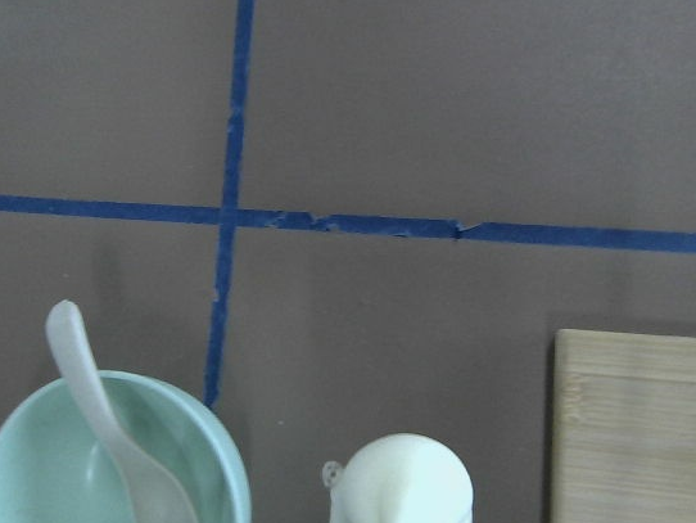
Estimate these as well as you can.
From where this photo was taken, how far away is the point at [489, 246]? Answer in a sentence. I'd say 0.304 meters.
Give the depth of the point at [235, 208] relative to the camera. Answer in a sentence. The depth is 0.333 meters.
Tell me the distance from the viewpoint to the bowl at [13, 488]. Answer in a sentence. The bowl at [13, 488] sits about 0.302 meters away.
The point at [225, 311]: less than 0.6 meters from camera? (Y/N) Y
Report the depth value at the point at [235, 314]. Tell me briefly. Depth: 0.328 meters.
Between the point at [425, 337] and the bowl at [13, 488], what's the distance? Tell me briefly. Around 0.222 meters, point to point.
